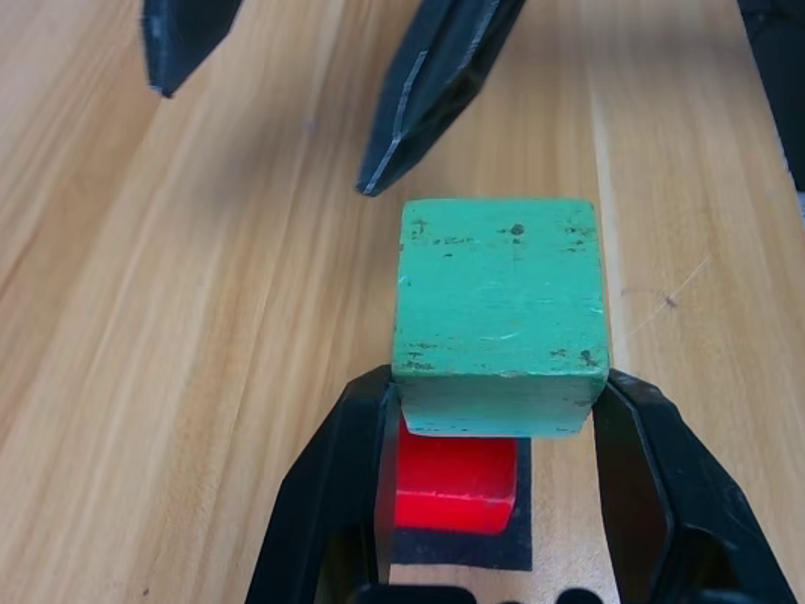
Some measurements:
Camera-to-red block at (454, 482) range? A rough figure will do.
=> Around 16cm
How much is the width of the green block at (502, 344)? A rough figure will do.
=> Around 4cm
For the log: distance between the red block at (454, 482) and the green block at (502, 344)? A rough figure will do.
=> Around 7cm
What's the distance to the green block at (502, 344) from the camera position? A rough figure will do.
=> Around 11cm
